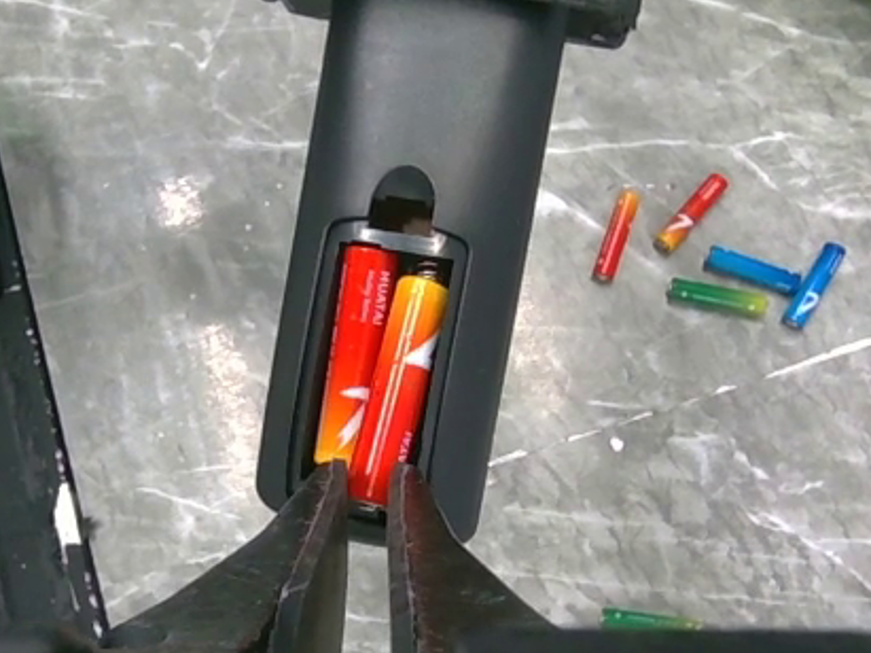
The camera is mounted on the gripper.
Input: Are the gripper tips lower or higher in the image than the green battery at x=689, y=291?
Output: The gripper tips are lower in the image.
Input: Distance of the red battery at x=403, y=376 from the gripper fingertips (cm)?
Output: Around 2.1 centimetres, I'd say.
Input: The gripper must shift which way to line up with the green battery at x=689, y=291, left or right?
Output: Should be right.
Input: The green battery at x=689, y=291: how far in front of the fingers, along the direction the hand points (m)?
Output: 0.201 metres or so.
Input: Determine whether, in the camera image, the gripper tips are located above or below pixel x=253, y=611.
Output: The gripper tips appear above pixel x=253, y=611 in the camera image.
